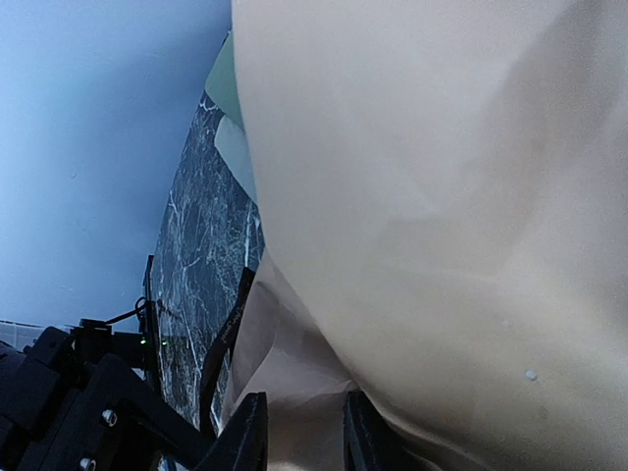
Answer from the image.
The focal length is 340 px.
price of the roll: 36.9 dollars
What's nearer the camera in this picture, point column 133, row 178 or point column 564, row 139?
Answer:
Point column 564, row 139.
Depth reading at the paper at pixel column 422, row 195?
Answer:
Approx. 0.108 m.
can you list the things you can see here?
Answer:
a large pale paper-like sheet, two small pale green and bluish pieces, a dark veined surface, a black cable, black gripper parts and a plain bluish wall.
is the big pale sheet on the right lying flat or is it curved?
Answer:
it's curved, with its edge bending across the view.
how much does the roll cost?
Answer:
36.9 dollars
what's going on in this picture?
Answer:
a tilted close-up from a gripper camera shows a big pale, paper-like sheet filling the right side, with a dark marbled surface, a bluish wall and black gripper parts on the left.
